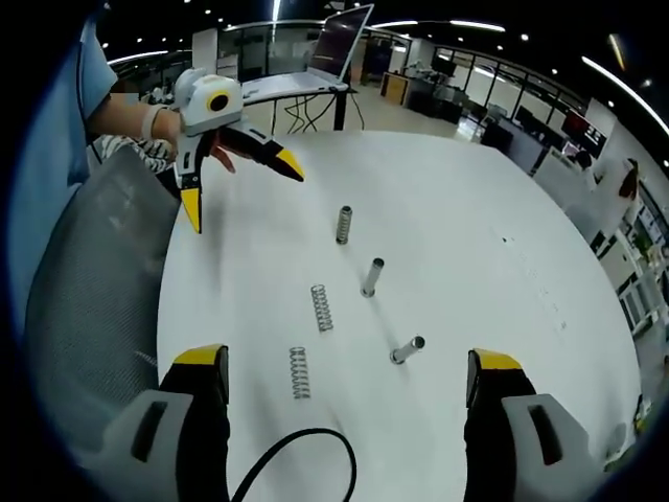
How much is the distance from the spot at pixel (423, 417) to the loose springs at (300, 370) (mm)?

approximately 134 millimeters

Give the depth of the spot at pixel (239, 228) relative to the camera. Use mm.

approximately 301 millimeters

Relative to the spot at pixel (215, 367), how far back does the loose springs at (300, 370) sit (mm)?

approximately 109 millimeters

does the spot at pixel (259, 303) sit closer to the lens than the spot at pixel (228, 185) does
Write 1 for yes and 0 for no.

1

